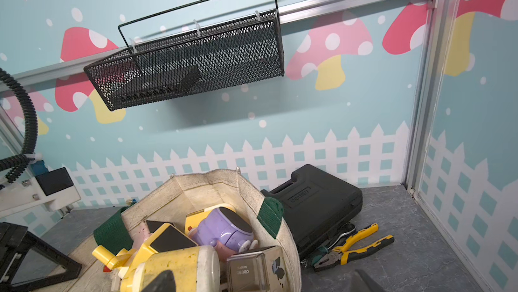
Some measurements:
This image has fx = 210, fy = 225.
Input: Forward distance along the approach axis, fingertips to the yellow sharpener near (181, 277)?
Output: 6.0 centimeters
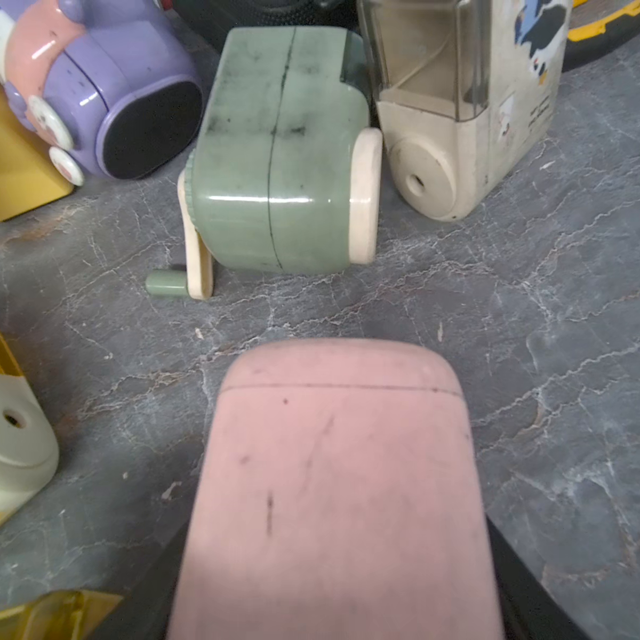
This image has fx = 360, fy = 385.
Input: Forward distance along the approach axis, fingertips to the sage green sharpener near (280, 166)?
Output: 6.7 centimeters
